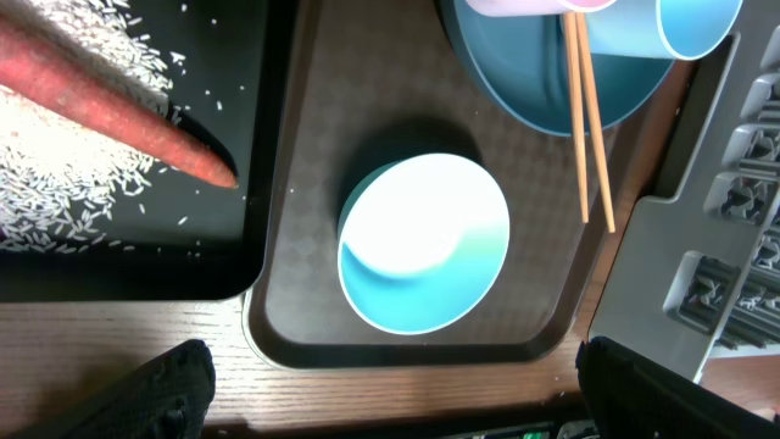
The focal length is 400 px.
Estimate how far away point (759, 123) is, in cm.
31.1
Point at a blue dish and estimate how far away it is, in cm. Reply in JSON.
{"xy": [510, 50], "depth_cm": 28.1}
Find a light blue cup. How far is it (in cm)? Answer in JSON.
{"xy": [642, 28], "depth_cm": 22.6}
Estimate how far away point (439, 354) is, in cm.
33.3
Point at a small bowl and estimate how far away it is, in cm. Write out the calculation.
Pixel: (423, 221)
Opposite edges: (339, 244), (507, 244)
Size in the image = 507 − 339 = 168 px
Actual size ≈ 11.5 cm
Distance = focal length × actual size / size in the image = 400 × 11.5 / 168 = 27.4 cm
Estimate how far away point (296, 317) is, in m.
0.278
